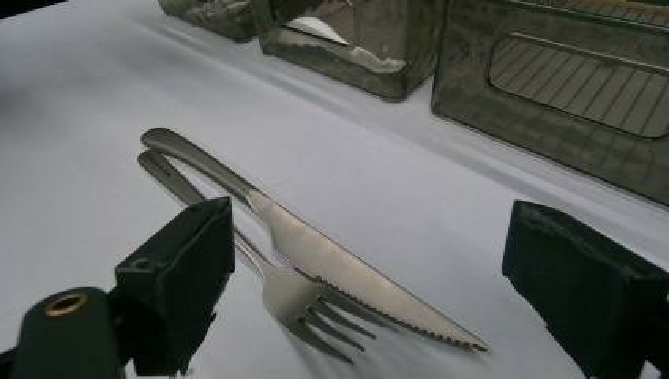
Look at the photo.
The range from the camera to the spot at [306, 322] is 5.5 inches.
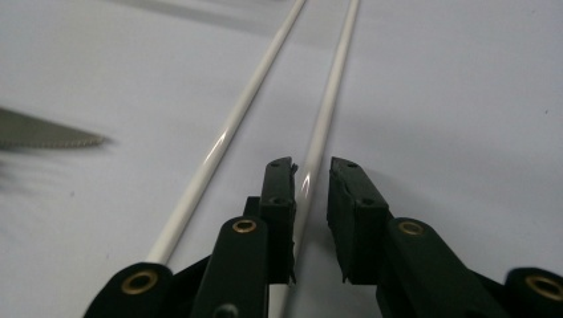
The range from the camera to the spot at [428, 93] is 5.2 inches.
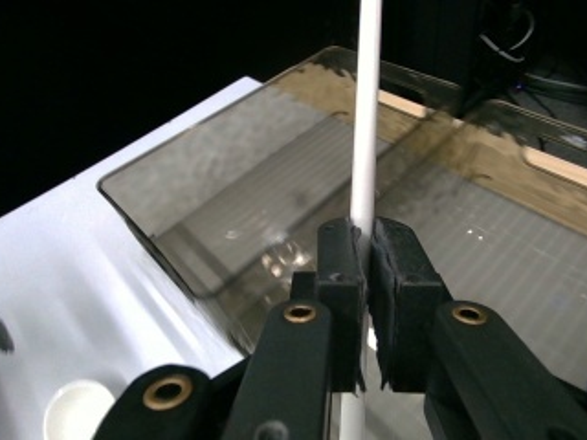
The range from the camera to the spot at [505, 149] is 12.3 inches.
